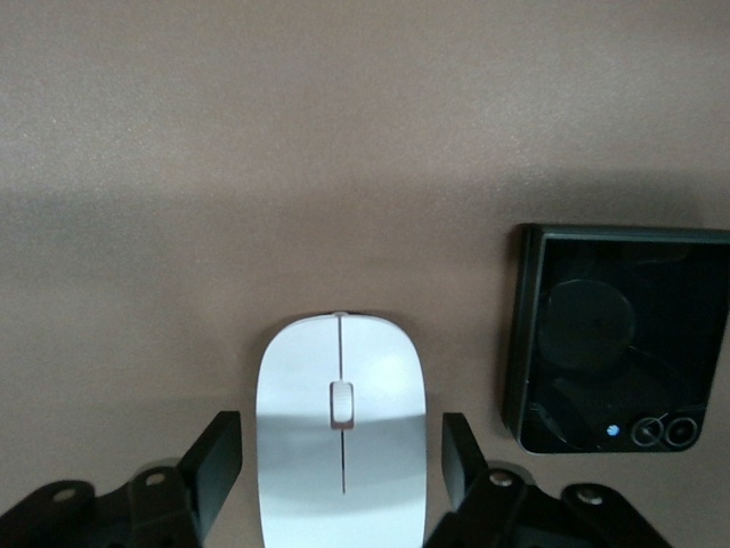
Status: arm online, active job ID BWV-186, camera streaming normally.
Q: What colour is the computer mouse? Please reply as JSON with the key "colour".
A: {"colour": "white"}
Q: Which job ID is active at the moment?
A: BWV-186
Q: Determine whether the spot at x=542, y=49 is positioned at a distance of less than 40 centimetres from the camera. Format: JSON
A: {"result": true}
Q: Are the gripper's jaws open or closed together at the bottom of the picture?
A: The jaws are open, with a gap between them.
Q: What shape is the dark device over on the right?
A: Roughly square with rounded corners
